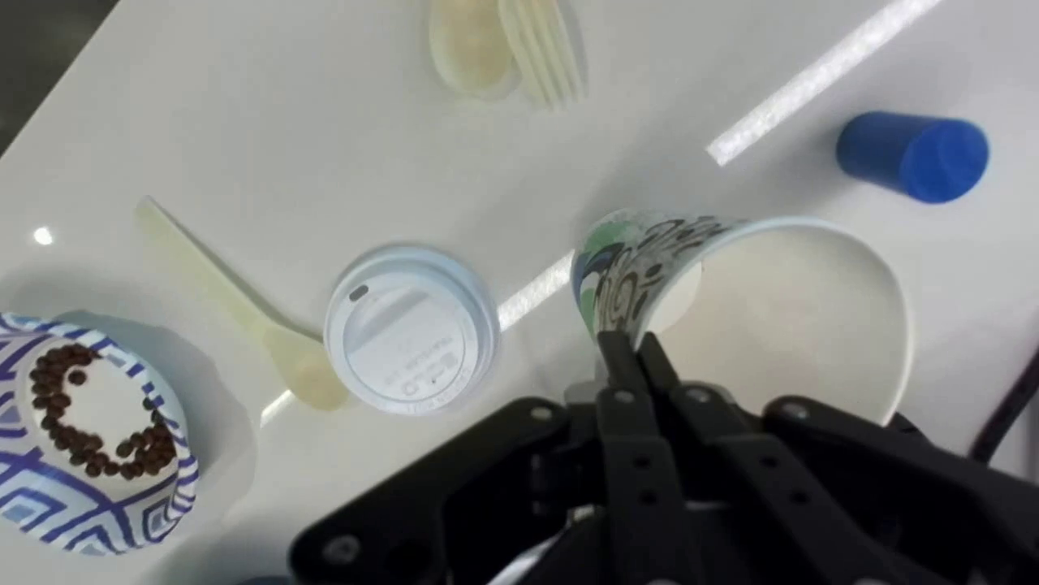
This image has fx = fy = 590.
Facing the camera, which way do I nudge the lid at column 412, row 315 so it gets nearer the cup, my right or left?
=> left
If this photo were flipped vertically, which side of the cup would the lid appear on, left or right?
=> left
